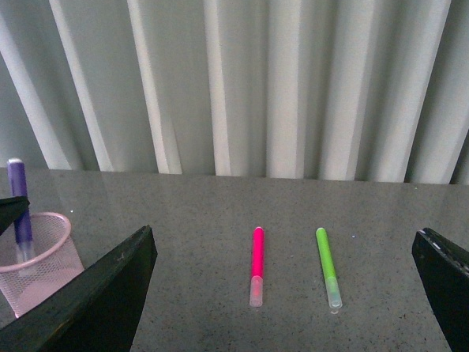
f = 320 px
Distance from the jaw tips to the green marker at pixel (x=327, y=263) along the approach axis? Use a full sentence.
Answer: Ignoring sideways offset, the green marker at pixel (x=327, y=263) is ahead of the fingertips along the approach axis by 22.8 cm.
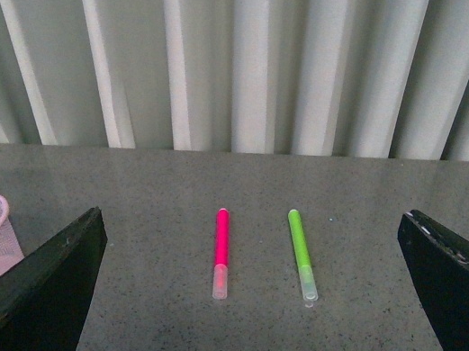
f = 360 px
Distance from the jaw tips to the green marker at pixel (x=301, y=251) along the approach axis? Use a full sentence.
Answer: Ignoring sideways offset, the green marker at pixel (x=301, y=251) is ahead of the fingertips along the approach axis by 22.5 cm.
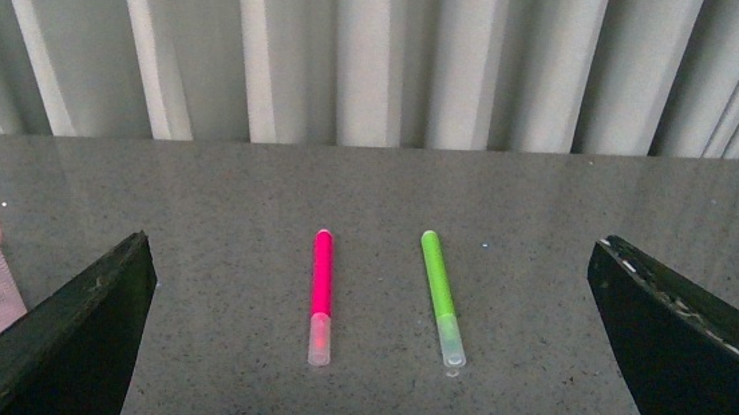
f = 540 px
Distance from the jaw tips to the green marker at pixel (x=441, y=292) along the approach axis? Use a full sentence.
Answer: Ignoring sideways offset, the green marker at pixel (x=441, y=292) is ahead of the fingertips along the approach axis by 22.6 cm.
